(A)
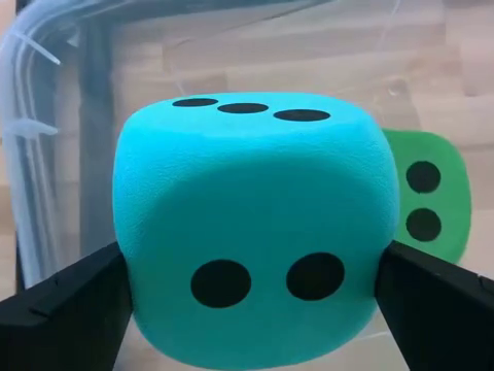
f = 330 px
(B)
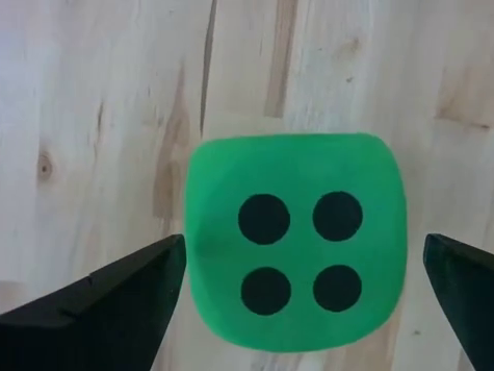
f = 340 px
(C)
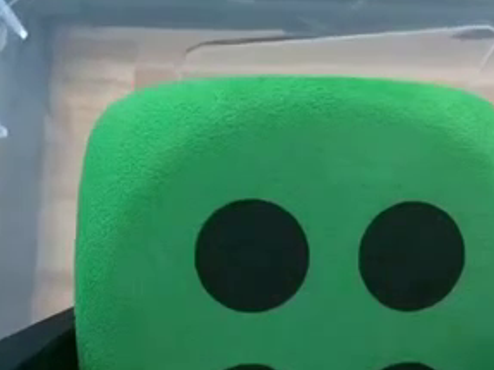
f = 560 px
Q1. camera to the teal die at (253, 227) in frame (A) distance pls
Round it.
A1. roughly 8 cm

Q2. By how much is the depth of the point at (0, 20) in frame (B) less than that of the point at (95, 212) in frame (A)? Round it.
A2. 9 cm

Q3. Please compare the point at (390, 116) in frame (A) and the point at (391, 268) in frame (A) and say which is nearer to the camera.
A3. the point at (391, 268) in frame (A)

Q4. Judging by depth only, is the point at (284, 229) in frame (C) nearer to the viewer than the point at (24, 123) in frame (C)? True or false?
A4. true

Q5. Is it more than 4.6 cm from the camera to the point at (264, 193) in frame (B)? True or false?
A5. true

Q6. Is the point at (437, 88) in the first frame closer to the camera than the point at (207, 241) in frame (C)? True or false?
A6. false

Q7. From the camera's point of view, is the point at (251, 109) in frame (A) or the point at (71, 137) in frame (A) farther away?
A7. the point at (71, 137) in frame (A)

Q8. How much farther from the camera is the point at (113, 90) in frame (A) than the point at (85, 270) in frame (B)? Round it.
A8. 9 cm

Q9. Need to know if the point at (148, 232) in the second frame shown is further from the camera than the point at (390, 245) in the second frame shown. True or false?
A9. true

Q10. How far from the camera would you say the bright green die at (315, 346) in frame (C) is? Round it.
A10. roughly 8 cm

